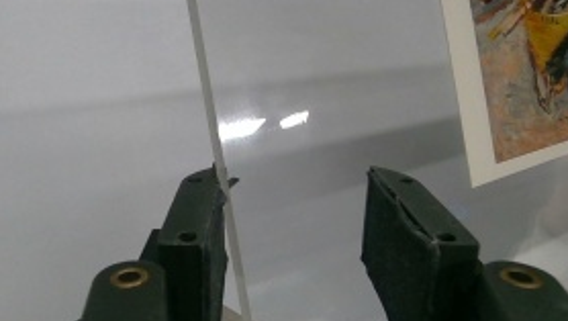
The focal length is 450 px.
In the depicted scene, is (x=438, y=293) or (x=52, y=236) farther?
(x=52, y=236)

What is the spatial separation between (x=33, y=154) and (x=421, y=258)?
16.5cm

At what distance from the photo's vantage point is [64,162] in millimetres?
181

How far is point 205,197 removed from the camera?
0.095m

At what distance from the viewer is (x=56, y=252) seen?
0.505 feet

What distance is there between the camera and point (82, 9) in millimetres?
255

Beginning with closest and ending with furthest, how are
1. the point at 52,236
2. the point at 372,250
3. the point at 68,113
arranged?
the point at 372,250, the point at 52,236, the point at 68,113

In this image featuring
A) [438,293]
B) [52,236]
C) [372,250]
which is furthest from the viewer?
[52,236]

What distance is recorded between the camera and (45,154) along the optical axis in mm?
181

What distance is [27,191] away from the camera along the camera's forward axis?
6.57 inches

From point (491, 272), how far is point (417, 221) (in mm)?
14

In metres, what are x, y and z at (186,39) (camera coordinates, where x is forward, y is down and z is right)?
(0.265, -0.072, -0.059)

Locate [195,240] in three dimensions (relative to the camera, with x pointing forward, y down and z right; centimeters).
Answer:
(7.8, 1.4, -1.6)

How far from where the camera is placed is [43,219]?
161mm

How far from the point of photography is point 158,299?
2.53 inches

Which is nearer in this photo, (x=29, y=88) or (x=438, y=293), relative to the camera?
(x=438, y=293)

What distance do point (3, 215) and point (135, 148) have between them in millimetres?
61

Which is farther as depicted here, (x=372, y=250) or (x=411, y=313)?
(x=372, y=250)

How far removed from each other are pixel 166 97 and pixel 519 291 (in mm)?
193

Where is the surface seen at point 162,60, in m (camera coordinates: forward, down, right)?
(0.245, -0.056, -0.068)

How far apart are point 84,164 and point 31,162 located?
2.1 cm

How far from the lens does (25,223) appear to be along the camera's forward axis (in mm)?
157
